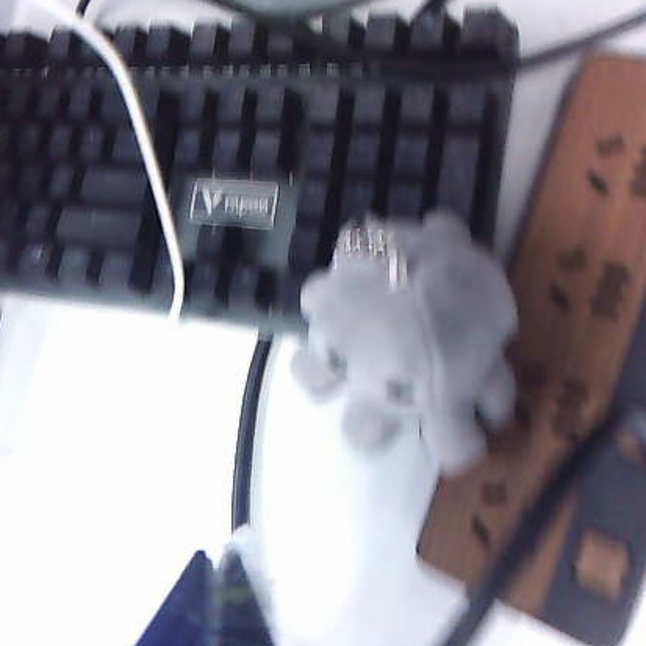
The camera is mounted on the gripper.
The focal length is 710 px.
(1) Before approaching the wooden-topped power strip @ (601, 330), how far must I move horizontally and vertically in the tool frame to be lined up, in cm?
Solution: 11.3 cm to the right; 5.8 cm down
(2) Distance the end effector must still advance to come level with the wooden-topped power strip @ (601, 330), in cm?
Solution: 13.5 cm
